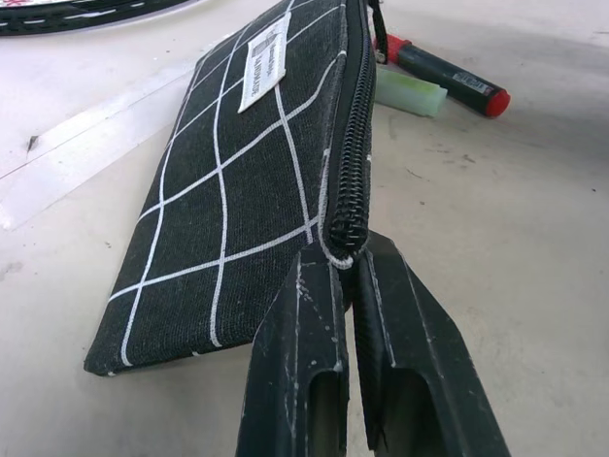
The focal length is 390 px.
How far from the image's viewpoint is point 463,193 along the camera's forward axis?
0.193 metres

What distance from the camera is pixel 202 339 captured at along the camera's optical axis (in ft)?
0.396

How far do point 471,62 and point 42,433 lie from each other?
13.54 inches

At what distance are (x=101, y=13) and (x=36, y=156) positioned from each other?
206 mm

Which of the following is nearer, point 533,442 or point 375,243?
point 375,243

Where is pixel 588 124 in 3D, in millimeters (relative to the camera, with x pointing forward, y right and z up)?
(240, 182, 67)

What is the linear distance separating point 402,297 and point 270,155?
3.57 inches

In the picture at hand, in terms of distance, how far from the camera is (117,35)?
332mm

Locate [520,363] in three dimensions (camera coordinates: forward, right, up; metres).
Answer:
(0.130, 0.074, -0.047)

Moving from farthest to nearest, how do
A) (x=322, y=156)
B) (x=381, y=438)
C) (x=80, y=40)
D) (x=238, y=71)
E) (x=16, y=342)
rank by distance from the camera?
(x=80, y=40)
(x=238, y=71)
(x=16, y=342)
(x=322, y=156)
(x=381, y=438)

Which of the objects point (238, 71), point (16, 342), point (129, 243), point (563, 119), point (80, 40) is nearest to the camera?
point (16, 342)

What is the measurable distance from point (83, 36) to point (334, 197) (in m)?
0.356

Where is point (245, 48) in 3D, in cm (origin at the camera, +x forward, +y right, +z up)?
(21.4, -3.3, 10.1)

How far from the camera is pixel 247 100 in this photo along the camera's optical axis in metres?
0.177

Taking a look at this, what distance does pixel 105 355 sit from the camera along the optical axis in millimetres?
128

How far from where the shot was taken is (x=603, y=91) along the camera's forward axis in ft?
0.888

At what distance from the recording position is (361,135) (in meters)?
0.101

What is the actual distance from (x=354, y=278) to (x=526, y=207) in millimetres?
150

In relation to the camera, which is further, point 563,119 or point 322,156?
point 563,119

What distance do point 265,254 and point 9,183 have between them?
16.1 centimetres

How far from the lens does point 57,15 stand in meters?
0.329

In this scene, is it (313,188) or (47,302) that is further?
(47,302)

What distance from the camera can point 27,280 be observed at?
15.0cm
